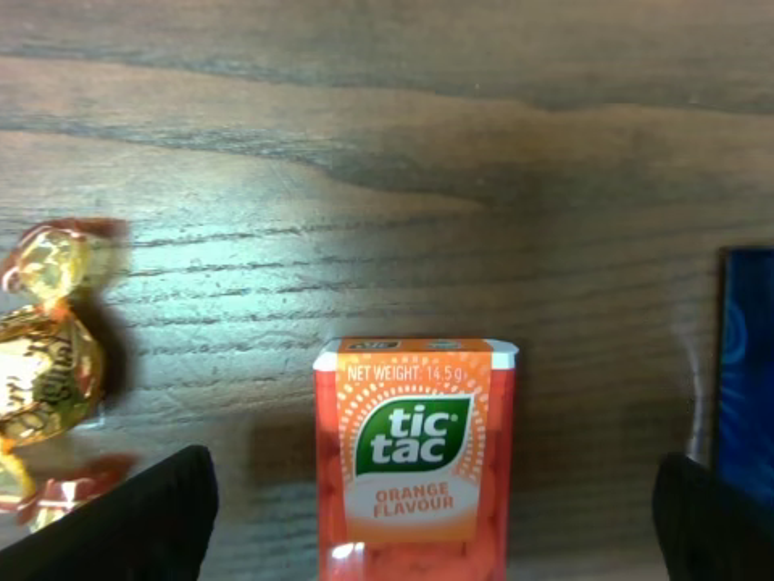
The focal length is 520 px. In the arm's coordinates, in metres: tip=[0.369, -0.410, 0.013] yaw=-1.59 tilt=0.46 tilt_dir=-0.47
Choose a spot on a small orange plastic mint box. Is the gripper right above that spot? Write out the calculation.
Small orange plastic mint box: pixel (415, 402)
Where the gripper would land: (422, 477)
Gap right in the image ≈ -0.001 m
Gap up in the image ≈ 0.014 m
Image right, in the arm's axes = (cos(yaw), sin(yaw)) = (cos(-1.59), sin(-1.59)) = (-0.019, -1.000)
Image up, in the arm's axes = (-sin(yaw), cos(yaw)) = (1.000, -0.019)
Move = gap right * image right + gap up * image up = -0.001 * (-0.019, -1.000) + 0.014 * (1.000, -0.019) = (0.014, 0.001) m
Target = tip + move = (0.369, -0.410) + (0.014, 0.001) = (0.383, -0.409) m
Distance to move = sqrt(0.014^2 + 0.001^2) = 0.014 m
Lined up (within 0.02 m)? 0.014 < 0.02, so yes
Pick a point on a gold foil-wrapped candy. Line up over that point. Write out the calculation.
Gold foil-wrapped candy: pixel (23, 380)
Where the gripper would land: (422, 477)
Gap right in the image ≈ -0.073 m
Gap up in the image ≈ 0.019 m
Image right, in the arm's axes = (cos(yaw), sin(yaw)) = (cos(-1.59), sin(-1.59)) = (-0.019, -1.000)
Image up, in the arm's axes = (-sin(yaw), cos(yaw)) = (1.000, -0.019)
Move = gap right * image right + gap up * image up = -0.073 * (-0.019, -1.000) + 0.019 * (1.000, -0.019) = (0.020, 0.073) m
Target = tip + move = (0.369, -0.410) + (0.020, 0.073) = (0.389, -0.337) m
Distance to move = sqrt(0.020^2 + 0.073^2) = 0.076 m
Already lined up (within 0.02 m)? 0.076 >= 0.02, so no
